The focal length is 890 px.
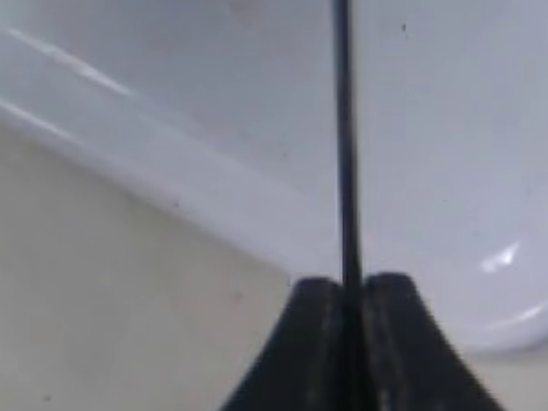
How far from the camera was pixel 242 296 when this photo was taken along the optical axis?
215 mm

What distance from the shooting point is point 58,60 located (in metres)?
0.212

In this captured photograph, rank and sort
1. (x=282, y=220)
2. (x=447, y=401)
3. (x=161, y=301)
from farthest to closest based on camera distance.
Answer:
(x=161, y=301) → (x=282, y=220) → (x=447, y=401)

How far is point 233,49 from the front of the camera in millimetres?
198

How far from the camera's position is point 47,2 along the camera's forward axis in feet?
0.688

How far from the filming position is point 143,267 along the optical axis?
22.1cm

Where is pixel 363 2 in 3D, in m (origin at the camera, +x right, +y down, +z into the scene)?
(0.019, -0.043, 0.186)

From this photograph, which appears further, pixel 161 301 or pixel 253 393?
pixel 161 301

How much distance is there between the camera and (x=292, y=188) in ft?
0.656

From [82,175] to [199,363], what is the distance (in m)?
0.053

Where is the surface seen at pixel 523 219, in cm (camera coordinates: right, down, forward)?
(5.3, 0.3, 18.6)

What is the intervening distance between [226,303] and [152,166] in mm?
37

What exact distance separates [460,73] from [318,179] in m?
0.040

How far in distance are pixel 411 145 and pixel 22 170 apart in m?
0.097

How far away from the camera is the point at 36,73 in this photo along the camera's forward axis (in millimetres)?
213

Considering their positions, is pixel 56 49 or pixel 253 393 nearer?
pixel 253 393

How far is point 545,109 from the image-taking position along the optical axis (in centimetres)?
17.9

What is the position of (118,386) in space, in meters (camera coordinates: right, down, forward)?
(-0.038, 0.044, 0.232)

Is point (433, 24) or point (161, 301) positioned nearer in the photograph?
point (433, 24)

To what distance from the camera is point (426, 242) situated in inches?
7.63

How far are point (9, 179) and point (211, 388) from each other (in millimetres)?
71

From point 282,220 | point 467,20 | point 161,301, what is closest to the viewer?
point 467,20

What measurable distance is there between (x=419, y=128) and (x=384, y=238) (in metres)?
0.026
